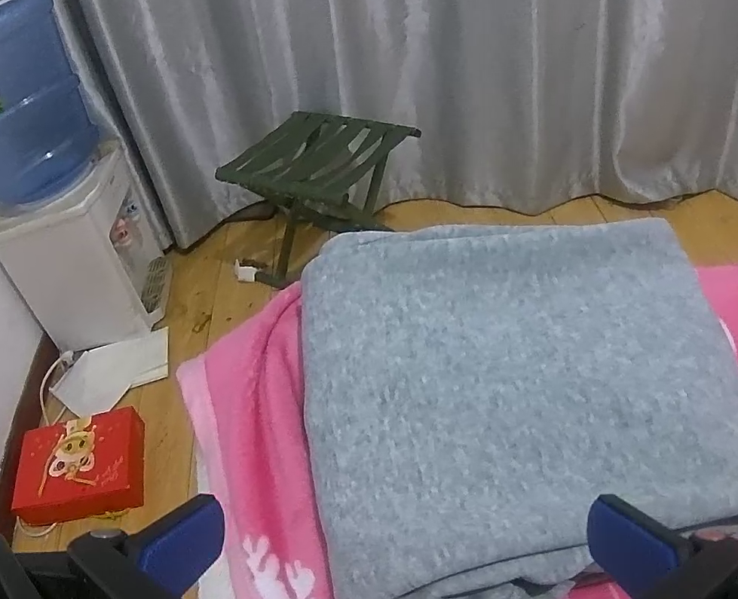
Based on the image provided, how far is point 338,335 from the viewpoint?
1.129ft

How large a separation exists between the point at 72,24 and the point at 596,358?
51.04 inches

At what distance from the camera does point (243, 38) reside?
1.154 meters

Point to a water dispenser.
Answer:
(62, 229)

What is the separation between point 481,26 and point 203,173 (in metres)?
0.740

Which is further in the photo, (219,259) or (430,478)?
(219,259)

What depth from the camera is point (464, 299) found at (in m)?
0.352

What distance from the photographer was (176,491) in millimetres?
940

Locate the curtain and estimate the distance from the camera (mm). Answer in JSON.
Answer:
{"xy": [439, 19], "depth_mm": 1099}

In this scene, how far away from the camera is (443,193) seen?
138.8 centimetres

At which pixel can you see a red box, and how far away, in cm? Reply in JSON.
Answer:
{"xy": [80, 464], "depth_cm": 94.6}

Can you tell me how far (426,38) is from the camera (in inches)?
44.49

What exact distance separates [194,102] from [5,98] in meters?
0.462

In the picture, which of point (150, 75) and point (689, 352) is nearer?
point (689, 352)

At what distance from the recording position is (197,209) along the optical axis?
1.406m

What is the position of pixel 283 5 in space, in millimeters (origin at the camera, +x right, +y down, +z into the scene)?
(-189, -634, 1086)

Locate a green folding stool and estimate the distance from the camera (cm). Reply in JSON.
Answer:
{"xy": [319, 162], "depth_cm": 109.5}

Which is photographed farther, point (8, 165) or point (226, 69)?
point (226, 69)

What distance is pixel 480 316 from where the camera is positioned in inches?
13.44

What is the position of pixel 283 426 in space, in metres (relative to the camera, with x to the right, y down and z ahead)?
(-0.053, 0.078, 0.342)

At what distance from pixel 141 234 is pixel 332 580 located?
1.186m
